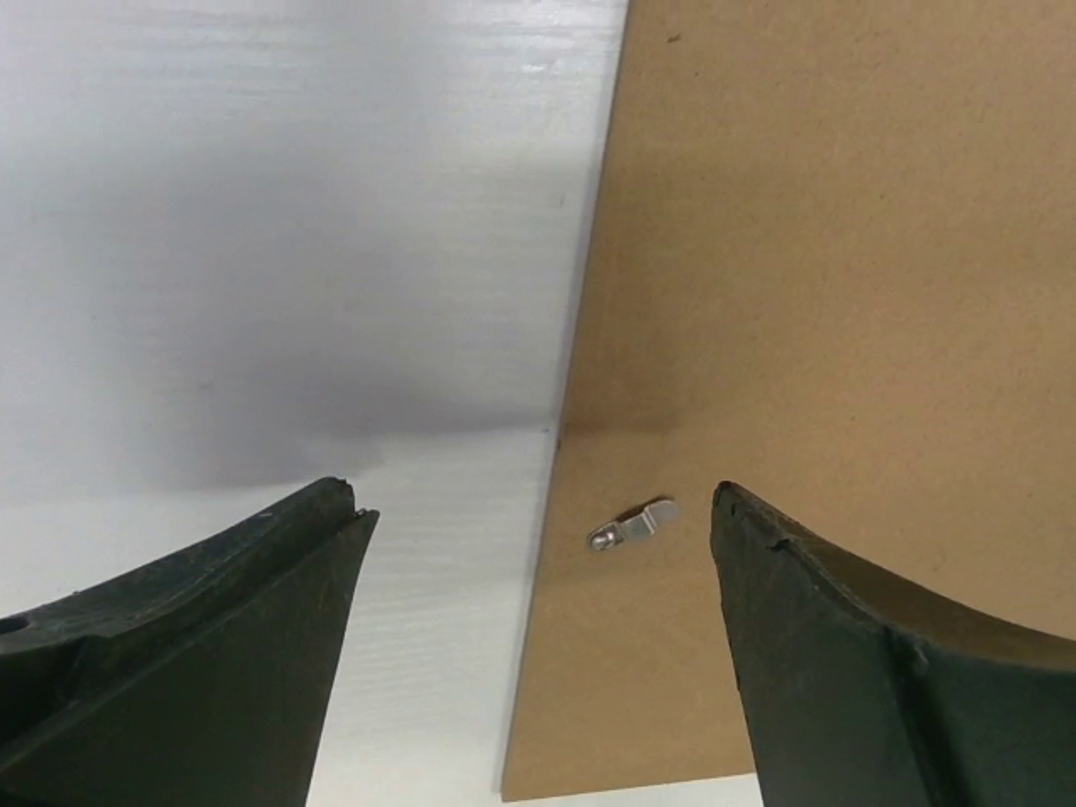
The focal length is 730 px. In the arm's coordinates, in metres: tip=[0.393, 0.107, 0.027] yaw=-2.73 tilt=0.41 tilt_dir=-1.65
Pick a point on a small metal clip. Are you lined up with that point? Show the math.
Small metal clip: pixel (636, 525)
Going straight down, the gripper lands at: (518, 451)
Gap right in the picture ≈ 0.030 m
Gap up in the picture ≈ -0.025 m
Picture right, in the arm's axes = (cos(yaw), sin(yaw)) = (cos(-2.73), sin(-2.73)) = (-0.916, -0.400)
Picture up, in the arm's axes = (-sin(yaw), cos(yaw)) = (0.400, -0.916)
Move = gap right * picture right + gap up * picture up = 0.030 * (-0.916, -0.400) + (-0.025) * (0.400, -0.916) = (-0.037, 0.011) m
Goal = tip + move = (0.393, 0.107) + (-0.037, 0.011) = (0.356, 0.118) m
Distance to move = sqrt((-0.037)^2 + 0.011^2) = 0.039 m
Lined up (within 0.02 m)? 0.039 >= 0.02, so no
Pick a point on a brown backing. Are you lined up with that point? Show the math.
Brown backing: pixel (928, 306)
Going straight down, the gripper lands at: (518, 451)
Gap right in the picture ≈ 0.095 m
Gap up in the picture ≈ 0.028 m
Picture right, in the arm's axes = (cos(yaw), sin(yaw)) = (cos(-2.73), sin(-2.73)) = (-0.916, -0.400)
Picture up, in the arm's axes = (-sin(yaw), cos(yaw)) = (0.400, -0.916)
Move = gap right * picture right + gap up * picture up = 0.095 * (-0.916, -0.400) + 0.028 * (0.400, -0.916) = (-0.076, -0.064) m
Goal = tip + move = (0.393, 0.107) + (-0.076, -0.064) = (0.317, 0.043) m
Distance to move = sqrt((-0.076)^2 + (-0.064)^2) = 0.099 m
Lined up (within 0.02 m)? 0.099 >= 0.02, so no
